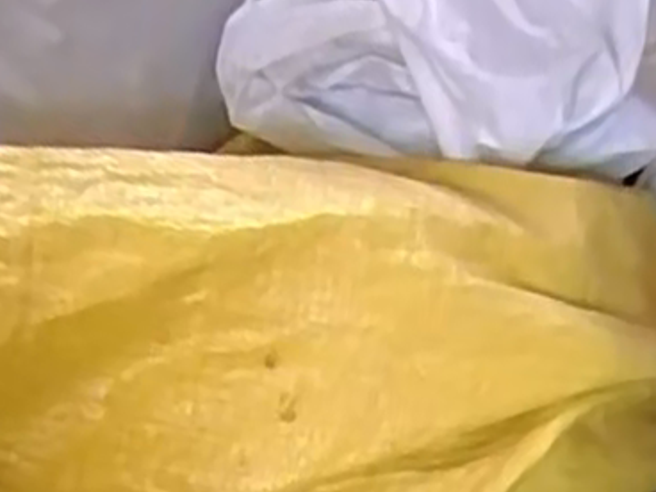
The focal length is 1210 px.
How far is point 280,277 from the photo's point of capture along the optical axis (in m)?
0.433

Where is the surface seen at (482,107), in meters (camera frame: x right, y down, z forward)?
(0.068, -0.060, 0.533)

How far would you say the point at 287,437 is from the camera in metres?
0.434

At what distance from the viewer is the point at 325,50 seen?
539mm

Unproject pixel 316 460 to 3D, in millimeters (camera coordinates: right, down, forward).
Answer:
(-4, 77, 433)

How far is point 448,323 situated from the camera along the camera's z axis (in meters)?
0.452

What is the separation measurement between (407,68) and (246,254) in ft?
0.516

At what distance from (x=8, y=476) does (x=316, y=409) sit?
0.373 feet

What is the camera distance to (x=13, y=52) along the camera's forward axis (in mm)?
496

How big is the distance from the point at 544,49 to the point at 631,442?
0.179 m

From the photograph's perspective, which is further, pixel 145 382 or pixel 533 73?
pixel 533 73

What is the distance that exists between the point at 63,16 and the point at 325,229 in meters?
0.140

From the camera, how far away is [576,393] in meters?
0.461

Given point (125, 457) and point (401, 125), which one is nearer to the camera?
point (125, 457)

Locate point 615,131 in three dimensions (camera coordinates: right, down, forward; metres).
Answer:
(0.142, -0.057, 0.590)

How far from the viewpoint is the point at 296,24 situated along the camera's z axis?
52.7 centimetres

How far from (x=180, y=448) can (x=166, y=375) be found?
0.088 ft

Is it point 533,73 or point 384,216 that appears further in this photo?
point 533,73

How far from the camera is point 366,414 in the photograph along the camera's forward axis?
1.433 feet

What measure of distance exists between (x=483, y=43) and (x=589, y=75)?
0.178 ft

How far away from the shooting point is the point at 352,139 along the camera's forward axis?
552mm
